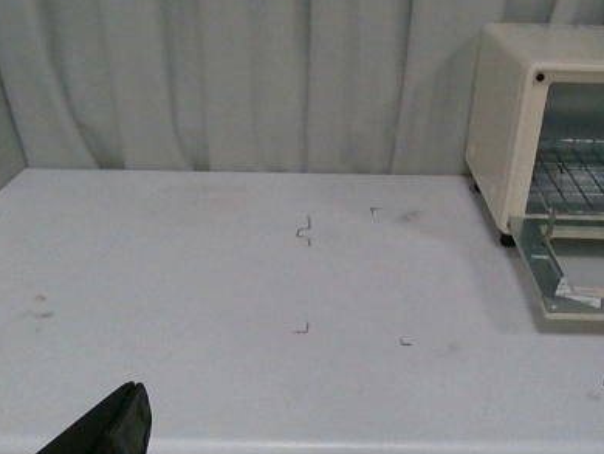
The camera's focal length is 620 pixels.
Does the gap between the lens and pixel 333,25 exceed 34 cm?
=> yes
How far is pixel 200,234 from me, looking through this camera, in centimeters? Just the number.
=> 70.4
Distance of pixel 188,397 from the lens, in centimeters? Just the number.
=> 45.8
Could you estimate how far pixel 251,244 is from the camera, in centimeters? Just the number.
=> 67.8
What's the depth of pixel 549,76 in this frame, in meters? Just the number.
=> 0.562
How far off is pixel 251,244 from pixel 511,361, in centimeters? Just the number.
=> 31.0
